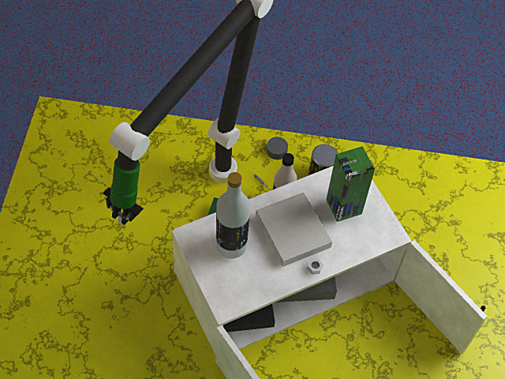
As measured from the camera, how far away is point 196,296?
7.327 ft

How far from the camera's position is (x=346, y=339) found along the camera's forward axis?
7.610 feet

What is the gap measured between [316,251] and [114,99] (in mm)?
1775

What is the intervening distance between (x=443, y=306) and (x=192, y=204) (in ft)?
2.393

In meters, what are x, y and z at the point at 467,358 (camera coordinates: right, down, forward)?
(0.546, 0.428, 2.308)

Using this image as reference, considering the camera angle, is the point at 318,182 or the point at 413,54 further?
the point at 413,54

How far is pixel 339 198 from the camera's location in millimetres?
2174

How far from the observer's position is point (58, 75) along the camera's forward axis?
12.399 ft

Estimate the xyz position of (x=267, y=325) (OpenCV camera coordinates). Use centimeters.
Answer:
(3.7, 34.5, 230.3)

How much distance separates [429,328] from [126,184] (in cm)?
88.3

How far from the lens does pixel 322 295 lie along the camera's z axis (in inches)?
92.11

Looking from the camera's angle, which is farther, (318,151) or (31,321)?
(318,151)

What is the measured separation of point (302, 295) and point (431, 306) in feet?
1.075

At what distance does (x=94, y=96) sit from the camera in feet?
12.234

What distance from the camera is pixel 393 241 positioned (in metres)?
2.226

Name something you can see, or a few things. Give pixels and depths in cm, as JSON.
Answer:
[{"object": "bottle", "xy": [233, 219], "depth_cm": 202.3}, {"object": "box", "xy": [293, 229], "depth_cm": 219.6}]

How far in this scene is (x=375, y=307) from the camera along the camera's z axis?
7.778 ft
